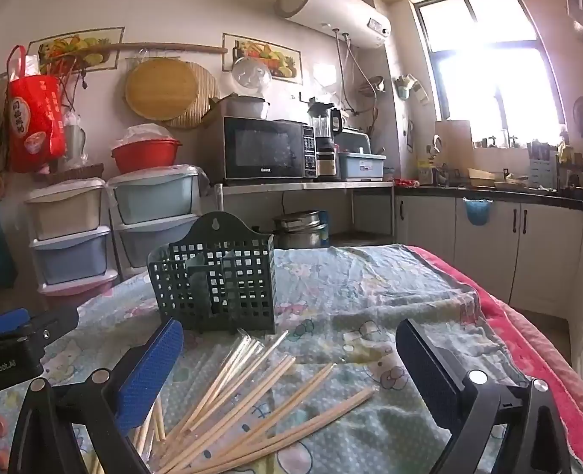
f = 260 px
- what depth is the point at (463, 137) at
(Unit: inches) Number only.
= 61.8
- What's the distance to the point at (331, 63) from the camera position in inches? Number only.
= 65.4
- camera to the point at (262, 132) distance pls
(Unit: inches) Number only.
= 40.1
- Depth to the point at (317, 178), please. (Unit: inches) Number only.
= 49.2
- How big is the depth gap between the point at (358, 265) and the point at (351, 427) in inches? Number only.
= 16.9
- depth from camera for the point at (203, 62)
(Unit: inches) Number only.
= 44.7
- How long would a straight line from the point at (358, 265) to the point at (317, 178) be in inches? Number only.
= 29.3
